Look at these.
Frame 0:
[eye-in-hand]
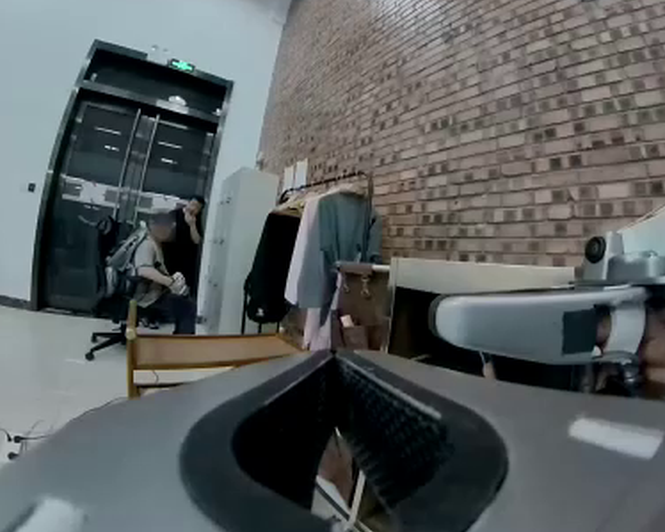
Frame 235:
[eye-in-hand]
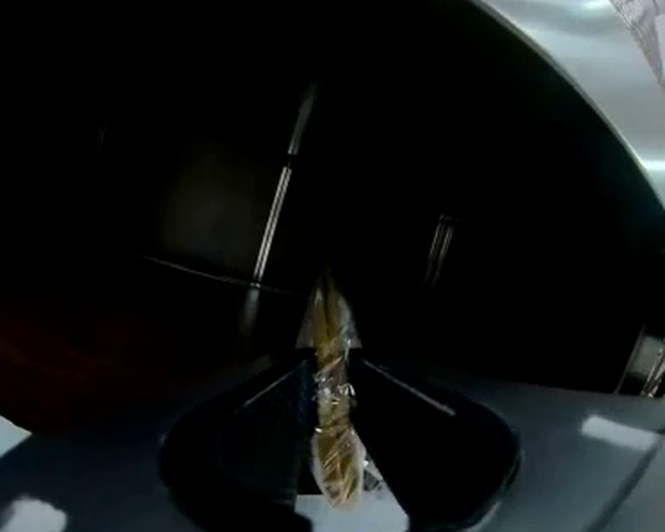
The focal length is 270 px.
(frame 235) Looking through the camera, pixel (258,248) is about 0.48 m away.
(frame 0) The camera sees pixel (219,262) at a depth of 2.65 m.
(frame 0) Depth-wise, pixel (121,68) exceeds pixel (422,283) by 1.57 m.
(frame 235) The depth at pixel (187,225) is 0.43 m.
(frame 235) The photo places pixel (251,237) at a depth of 0.47 m.
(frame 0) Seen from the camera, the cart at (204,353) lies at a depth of 0.94 m.
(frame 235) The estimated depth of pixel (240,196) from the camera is 0.44 m.
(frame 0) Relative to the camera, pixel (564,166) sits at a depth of 0.76 m.
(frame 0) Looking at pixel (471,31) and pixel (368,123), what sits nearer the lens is pixel (471,31).
